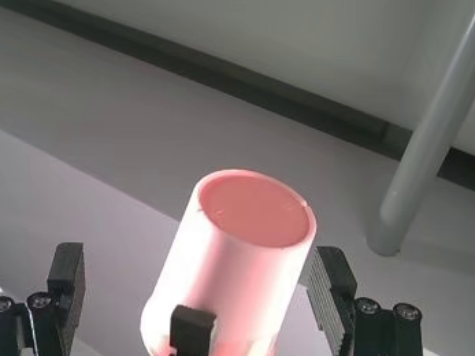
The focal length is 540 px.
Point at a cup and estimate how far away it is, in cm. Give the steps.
Location: (240, 262)
Endpoints: (167, 254), (292, 296)
Apparent span = sqrt((292 - 167)^2 + (296 - 254)^2) = 132 px
Physical span: about 5.7 cm
Depth = focal length * physical span / apparent span = 540 * 5.7 / 132 = 23.3 cm
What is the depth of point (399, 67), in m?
0.869
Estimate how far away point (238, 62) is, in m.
1.052
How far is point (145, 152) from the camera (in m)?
0.921
